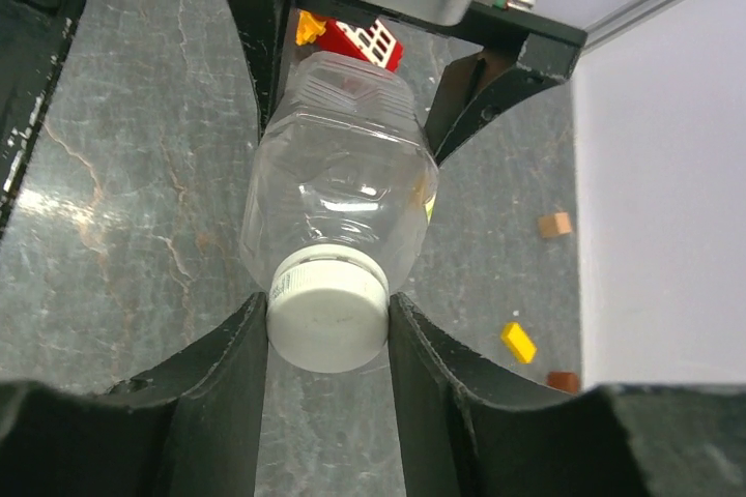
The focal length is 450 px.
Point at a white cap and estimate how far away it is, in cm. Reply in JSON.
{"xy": [328, 292], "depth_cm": 13.8}
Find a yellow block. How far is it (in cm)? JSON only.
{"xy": [515, 337], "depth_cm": 55.4}
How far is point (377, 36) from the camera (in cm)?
49.0
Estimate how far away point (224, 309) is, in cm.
38.3
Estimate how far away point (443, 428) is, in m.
0.075
